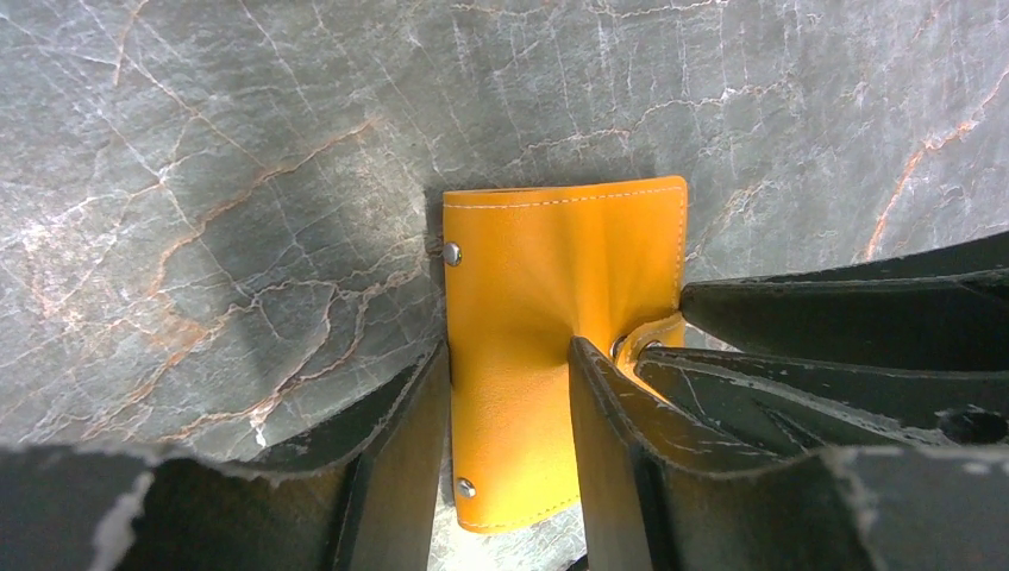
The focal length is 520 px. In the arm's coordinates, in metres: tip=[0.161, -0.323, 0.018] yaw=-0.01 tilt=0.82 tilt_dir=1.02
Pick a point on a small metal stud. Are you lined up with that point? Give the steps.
Small metal stud: pixel (450, 252)
Going straight down, the gripper lands at: (505, 351)
Gap right in the picture ≈ -0.014 m
Gap up in the picture ≈ 0.029 m
Picture right, in the arm's axes = (cos(yaw), sin(yaw)) = (cos(-0.01), sin(-0.01)) = (1.000, -0.010)
Picture up, in the arm's axes = (-sin(yaw), cos(yaw)) = (0.010, 1.000)
Move = gap right × picture right + gap up × picture up = -0.014 × (1.000, -0.010) + 0.029 × (0.010, 1.000) = (-0.014, 0.029) m
New position = tip + move = (0.161, -0.323) + (-0.014, 0.029) = (0.147, -0.294) m
Length of the move = √((-0.014)² + 0.029²) = 0.032 m
Lined up (within 0.02 m)? 0.032 ≥ 0.02, so no
